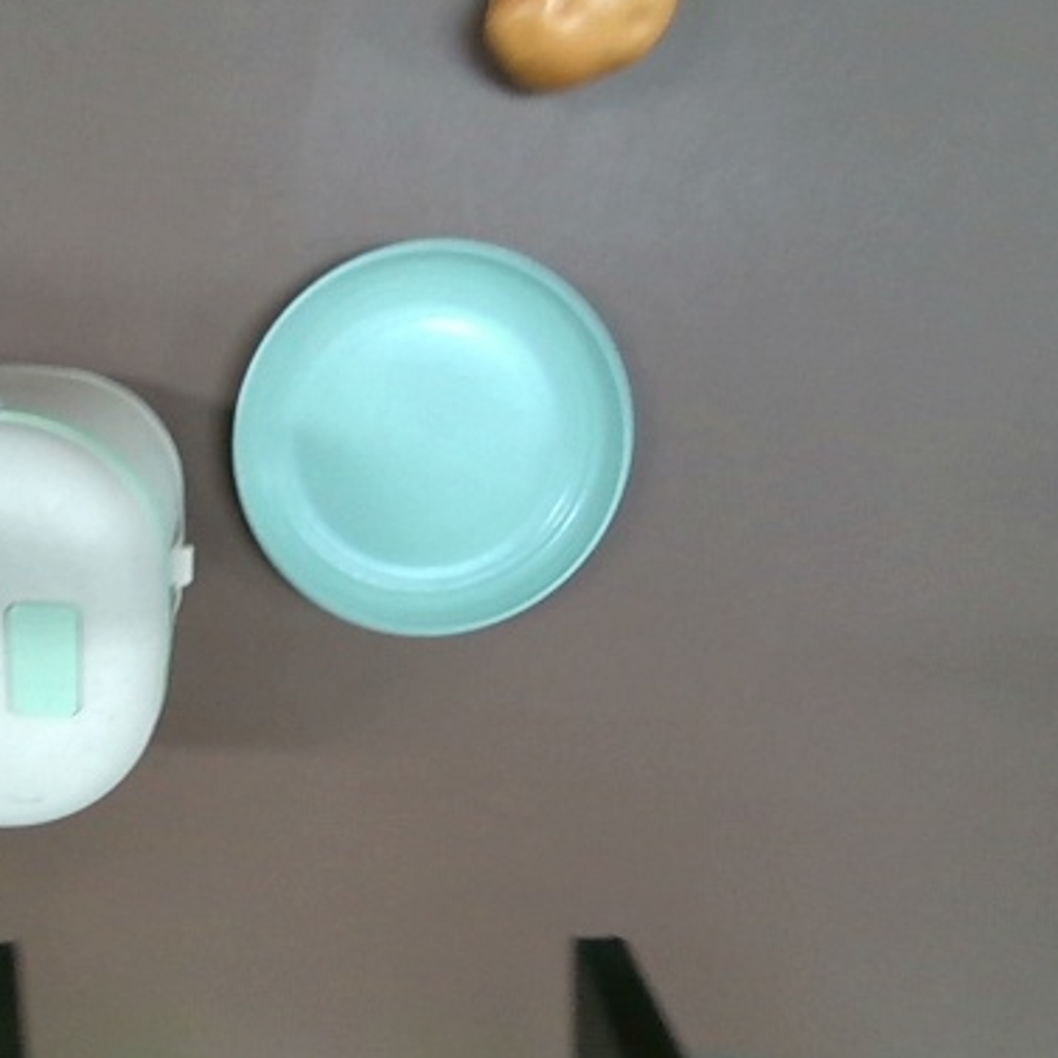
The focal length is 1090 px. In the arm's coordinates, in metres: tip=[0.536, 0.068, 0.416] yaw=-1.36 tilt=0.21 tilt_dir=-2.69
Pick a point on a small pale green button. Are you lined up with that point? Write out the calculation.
Small pale green button: pixel (40, 630)
Where the gripper would land: (312, 409)
Offset right in the picture: about -0.099 m
Offset up in the picture: about -0.042 m
Picture right, in the arm's axes = (cos(yaw), sin(yaw)) = (cos(-1.36), sin(-1.36)) = (0.209, -0.978)
Picture up, in the arm's axes = (-sin(yaw), cos(yaw)) = (0.978, 0.209)
Move = offset right * picture right + offset up * picture up = -0.099 * (0.209, -0.978) + (-0.042) * (0.978, 0.209) = (-0.062, 0.088) m
New position = tip + move = (0.536, 0.068) + (-0.062, 0.088) = (0.474, 0.156) m
Distance to move = sqrt((-0.062)^2 + 0.088^2) = 0.108 m
Lined up (within 0.02 m)? 0.108 >= 0.02, so no
